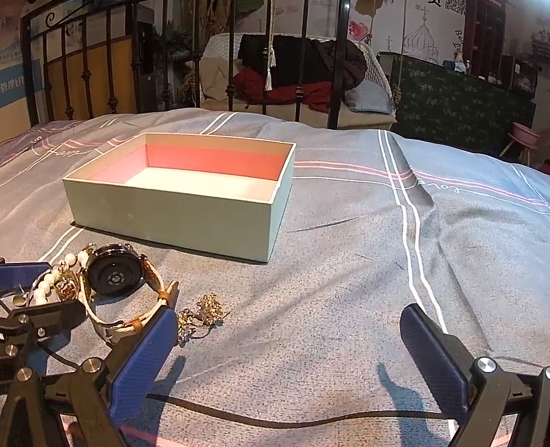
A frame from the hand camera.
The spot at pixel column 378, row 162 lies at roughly 0.384 m from the camera.
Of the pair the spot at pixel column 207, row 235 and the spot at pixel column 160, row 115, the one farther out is the spot at pixel column 160, row 115.
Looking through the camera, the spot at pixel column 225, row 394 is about 0.109 m away.
